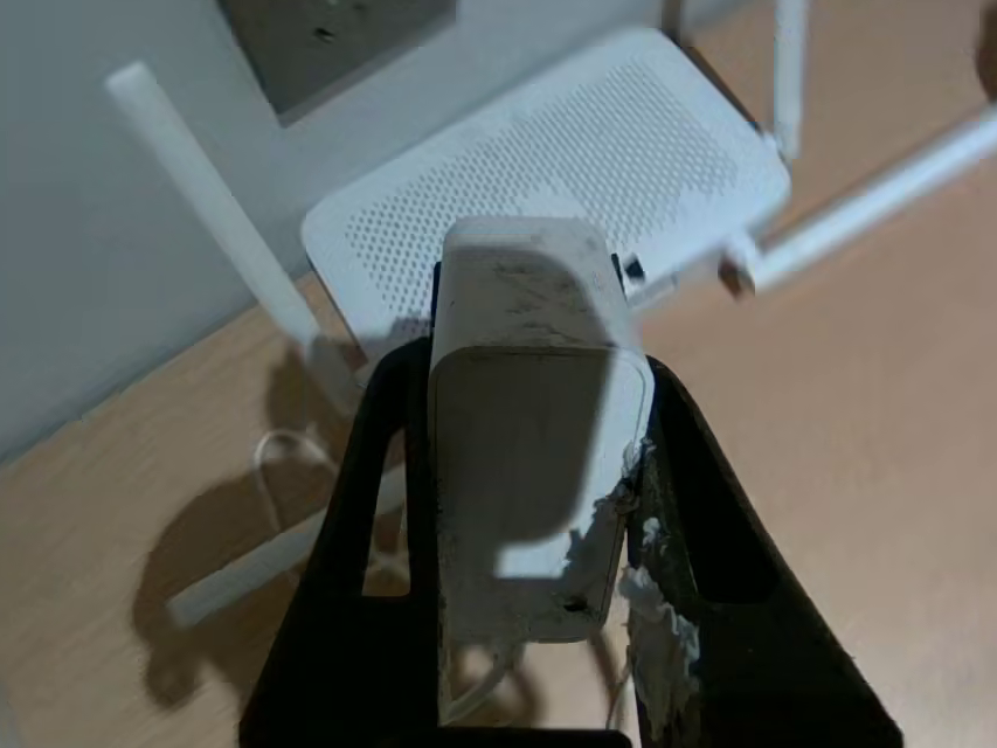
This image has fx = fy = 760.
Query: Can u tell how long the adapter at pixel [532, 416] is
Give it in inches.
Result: around 2.8in
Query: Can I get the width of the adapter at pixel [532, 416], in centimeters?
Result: around 2.9cm
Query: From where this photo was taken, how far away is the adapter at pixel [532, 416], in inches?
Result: around 4.0in
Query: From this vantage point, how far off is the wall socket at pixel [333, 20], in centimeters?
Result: around 26.4cm
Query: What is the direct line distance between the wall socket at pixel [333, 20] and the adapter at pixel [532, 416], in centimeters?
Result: around 21.8cm
